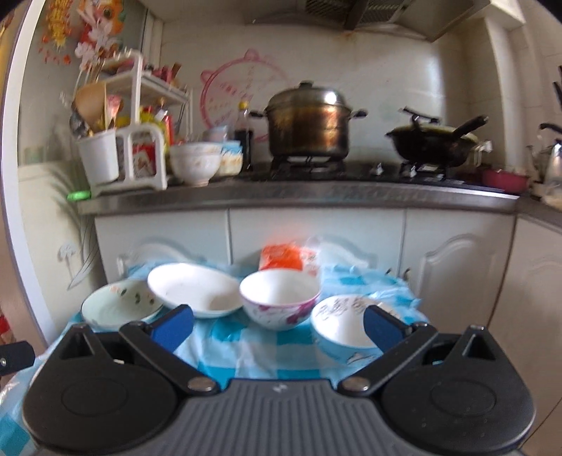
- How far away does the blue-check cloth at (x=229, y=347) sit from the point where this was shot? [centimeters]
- 33.3 cm
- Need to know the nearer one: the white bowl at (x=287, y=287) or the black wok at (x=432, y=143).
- the white bowl
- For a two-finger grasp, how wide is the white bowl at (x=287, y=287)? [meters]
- 0.100 m
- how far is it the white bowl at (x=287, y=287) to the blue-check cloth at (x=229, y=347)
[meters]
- 0.149 m
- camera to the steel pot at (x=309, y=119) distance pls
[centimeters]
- 61.0 cm
